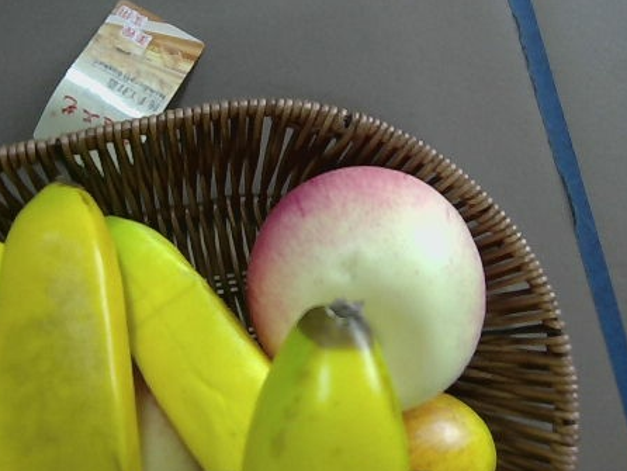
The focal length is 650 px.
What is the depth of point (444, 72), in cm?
28.8
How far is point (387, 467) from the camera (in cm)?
12.8
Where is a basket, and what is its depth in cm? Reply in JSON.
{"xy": [198, 173], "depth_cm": 25.6}
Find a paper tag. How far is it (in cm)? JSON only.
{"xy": [131, 68], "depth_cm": 27.5}
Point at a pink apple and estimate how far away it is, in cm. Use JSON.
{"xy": [367, 234], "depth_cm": 20.1}
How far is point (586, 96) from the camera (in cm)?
29.1
